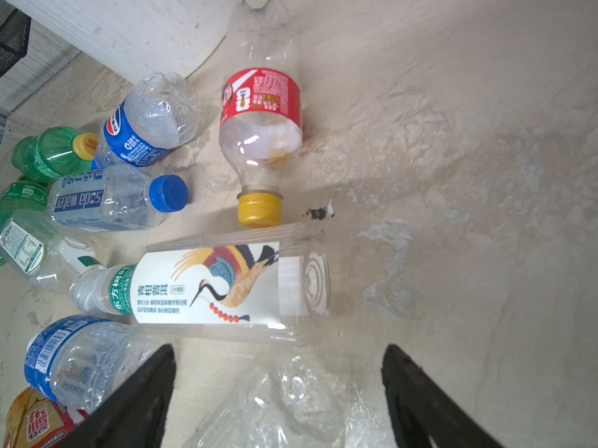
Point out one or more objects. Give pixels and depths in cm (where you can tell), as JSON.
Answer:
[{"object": "crushed clear bottle", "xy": [274, 404]}, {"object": "crane-labelled bottle", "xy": [211, 286], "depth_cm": 13.7}]

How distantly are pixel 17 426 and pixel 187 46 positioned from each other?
36.1cm

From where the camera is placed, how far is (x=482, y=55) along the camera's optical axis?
0.559ft

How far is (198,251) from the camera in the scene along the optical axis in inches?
5.82

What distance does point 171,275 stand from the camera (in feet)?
0.497

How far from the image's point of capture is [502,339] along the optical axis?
0.139 meters

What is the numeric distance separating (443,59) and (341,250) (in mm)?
140

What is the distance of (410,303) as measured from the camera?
0.515 ft

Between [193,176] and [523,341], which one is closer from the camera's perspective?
[523,341]

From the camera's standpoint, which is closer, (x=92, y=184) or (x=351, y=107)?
(x=351, y=107)

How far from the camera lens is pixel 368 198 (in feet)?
0.589

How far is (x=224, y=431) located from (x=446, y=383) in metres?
0.154

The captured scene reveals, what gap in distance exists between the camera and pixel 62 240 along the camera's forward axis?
250 mm

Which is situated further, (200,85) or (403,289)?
(200,85)

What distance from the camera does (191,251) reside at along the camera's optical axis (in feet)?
0.495

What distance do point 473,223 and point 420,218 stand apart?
2.7cm

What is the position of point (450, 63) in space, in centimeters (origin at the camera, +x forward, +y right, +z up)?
(17.7, 10.1, 10.1)

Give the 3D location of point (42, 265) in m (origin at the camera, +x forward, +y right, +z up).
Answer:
(0.237, -0.261, -0.039)
